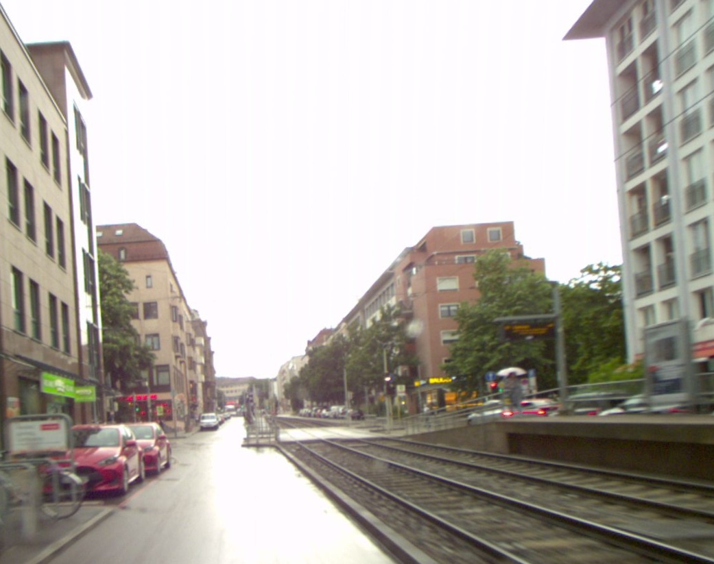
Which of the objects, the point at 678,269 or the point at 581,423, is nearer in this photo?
the point at 581,423

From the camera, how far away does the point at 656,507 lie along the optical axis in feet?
29.6

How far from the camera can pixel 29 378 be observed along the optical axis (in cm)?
1749

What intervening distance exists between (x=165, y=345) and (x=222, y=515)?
54.3m

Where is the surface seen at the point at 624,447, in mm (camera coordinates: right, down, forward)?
(5800, 3794, 14950)

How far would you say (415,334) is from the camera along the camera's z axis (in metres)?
74.5

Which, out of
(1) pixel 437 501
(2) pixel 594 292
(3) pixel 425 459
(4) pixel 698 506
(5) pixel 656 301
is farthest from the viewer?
(2) pixel 594 292

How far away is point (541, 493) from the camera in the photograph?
11.3 metres

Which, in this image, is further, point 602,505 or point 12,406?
point 12,406

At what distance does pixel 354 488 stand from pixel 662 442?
6.27 metres

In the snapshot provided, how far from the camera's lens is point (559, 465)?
582 inches

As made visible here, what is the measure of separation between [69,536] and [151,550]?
5.68 feet

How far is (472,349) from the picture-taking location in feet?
181

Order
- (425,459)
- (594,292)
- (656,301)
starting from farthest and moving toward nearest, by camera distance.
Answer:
(594,292), (656,301), (425,459)

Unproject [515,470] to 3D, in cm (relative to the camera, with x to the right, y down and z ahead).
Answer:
(367, 456, 1540)

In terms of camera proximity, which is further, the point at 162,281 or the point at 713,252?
the point at 162,281

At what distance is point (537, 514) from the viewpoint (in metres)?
8.93

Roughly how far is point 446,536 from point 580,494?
150 inches

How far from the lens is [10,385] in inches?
626

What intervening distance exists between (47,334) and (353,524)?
15.6 m

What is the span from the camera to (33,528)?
6.97 metres

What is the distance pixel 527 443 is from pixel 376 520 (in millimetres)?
12483

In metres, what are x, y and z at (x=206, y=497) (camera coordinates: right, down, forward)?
(-3.09, 4.34, 11.89)
